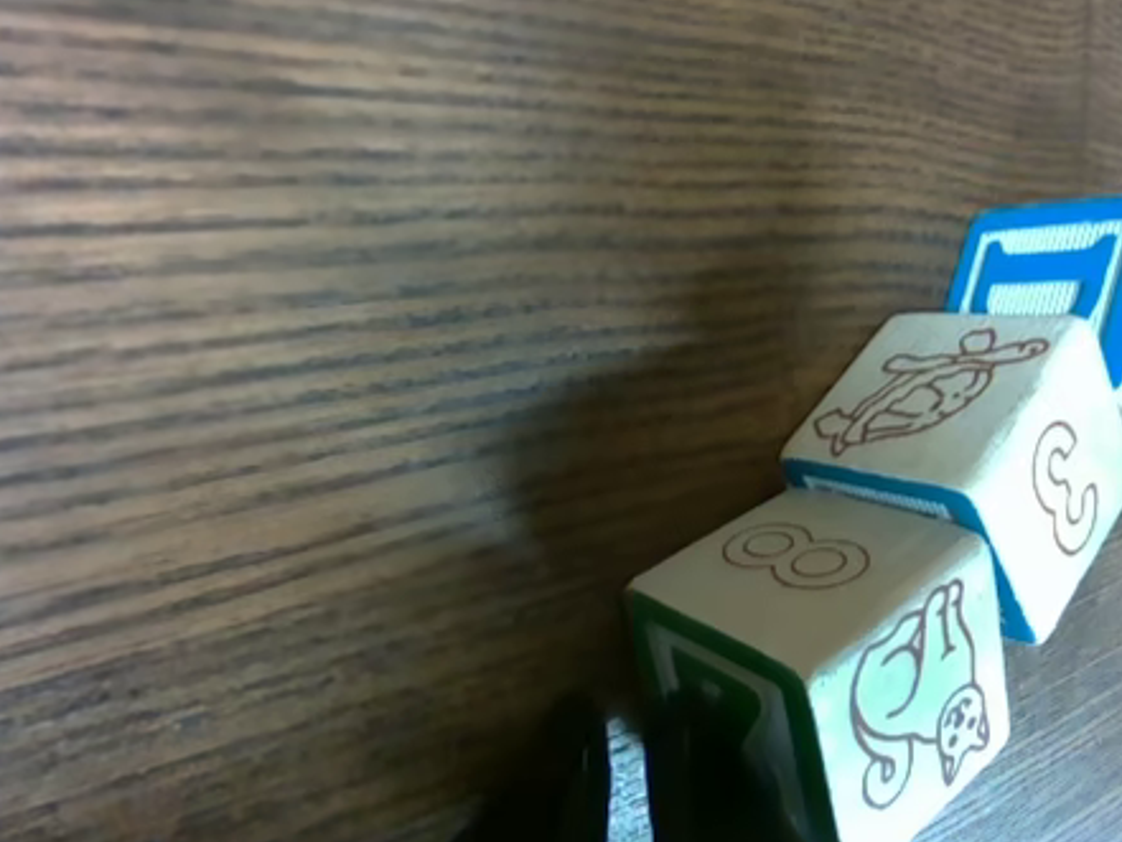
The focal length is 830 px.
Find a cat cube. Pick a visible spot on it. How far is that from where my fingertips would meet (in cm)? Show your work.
Where the fingertips would meet: pixel (628, 727), depth ≈ 9.5 cm
Cat cube: pixel (965, 431), depth ≈ 9.6 cm
Ahead = object depth − fingertip depth = 9.6 − 9.5 = 0.1 cm
Right of the fingertips ≈ 3.9 cm
Down from the fingertips ≈ -3.4 cm
Straight-line distance = √(ahead² + right² + down²) = √(0.1² + 3.9² + (-3.4)²) = 5.2 cm
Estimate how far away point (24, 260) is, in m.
0.06
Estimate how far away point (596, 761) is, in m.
0.09
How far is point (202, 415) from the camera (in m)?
0.07
